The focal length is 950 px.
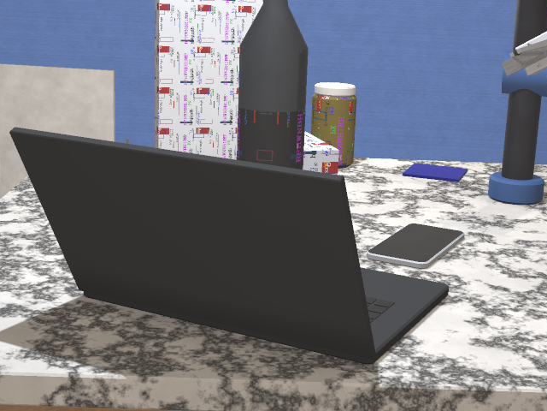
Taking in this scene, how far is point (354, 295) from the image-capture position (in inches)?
30.90

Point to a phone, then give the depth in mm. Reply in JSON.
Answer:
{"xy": [415, 246], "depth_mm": 1163}

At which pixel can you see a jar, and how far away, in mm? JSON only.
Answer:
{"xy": [335, 118], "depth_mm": 1591}

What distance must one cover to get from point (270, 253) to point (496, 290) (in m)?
0.35

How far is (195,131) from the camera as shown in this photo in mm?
1557

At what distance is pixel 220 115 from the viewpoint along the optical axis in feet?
5.12

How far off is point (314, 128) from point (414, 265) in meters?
0.56

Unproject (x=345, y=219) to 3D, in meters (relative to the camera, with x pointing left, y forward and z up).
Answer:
(-0.056, 0.730, -0.011)

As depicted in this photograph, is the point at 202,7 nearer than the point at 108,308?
No

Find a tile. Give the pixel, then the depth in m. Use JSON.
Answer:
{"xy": [435, 172], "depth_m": 1.595}

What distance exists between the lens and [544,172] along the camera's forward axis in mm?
1649

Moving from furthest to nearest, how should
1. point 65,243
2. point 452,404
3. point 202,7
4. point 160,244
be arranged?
point 202,7
point 65,243
point 160,244
point 452,404

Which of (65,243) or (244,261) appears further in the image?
(65,243)

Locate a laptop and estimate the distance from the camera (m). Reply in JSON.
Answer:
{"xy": [220, 244], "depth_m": 0.820}

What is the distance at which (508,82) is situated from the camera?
138.8 centimetres

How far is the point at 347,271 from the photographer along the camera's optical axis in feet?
2.52

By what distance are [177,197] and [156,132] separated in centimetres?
77.7

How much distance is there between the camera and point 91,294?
3.182ft

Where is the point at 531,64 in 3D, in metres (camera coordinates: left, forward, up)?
(-0.324, 1.189, 0.177)

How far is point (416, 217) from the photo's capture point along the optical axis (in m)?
1.32

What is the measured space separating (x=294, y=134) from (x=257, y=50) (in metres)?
0.12
